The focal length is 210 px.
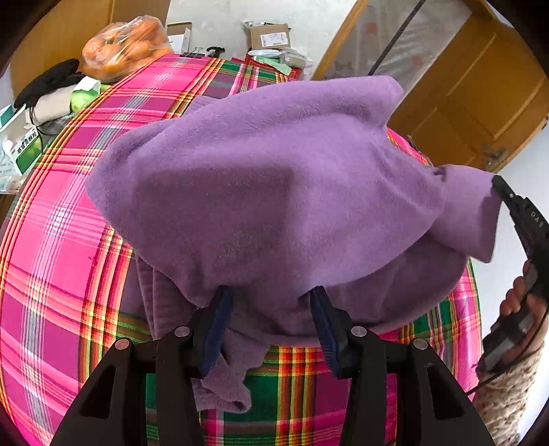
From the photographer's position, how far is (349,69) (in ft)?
3.705

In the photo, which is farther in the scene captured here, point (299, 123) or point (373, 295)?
point (373, 295)

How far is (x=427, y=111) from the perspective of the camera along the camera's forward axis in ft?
3.346

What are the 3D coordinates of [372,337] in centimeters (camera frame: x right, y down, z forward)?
(3.9, 4.0, 7.0)

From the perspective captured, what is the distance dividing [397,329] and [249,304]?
0.162m

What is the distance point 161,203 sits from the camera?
98 millimetres

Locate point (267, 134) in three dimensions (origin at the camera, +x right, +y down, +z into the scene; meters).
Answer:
(-0.004, -0.056, 0.107)

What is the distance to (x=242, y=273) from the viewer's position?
0.112 m

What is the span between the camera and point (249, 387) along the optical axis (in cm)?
11.5

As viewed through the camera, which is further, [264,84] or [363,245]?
[264,84]

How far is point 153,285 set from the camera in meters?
0.112

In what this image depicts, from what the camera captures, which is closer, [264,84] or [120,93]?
[120,93]

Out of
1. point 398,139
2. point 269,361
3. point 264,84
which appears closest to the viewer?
point 269,361

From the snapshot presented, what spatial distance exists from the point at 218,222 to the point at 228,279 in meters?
0.032

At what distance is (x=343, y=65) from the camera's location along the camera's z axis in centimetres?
109.7

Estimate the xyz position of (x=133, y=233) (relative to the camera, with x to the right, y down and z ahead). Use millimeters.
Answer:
(-78, -2, 100)

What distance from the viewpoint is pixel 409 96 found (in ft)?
3.912

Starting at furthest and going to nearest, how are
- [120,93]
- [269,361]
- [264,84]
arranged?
[264,84] → [120,93] → [269,361]

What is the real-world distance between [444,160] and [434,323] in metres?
1.213

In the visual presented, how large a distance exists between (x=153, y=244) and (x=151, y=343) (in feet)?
0.184

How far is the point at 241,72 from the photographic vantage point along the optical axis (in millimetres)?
313

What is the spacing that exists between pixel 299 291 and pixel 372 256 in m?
0.050
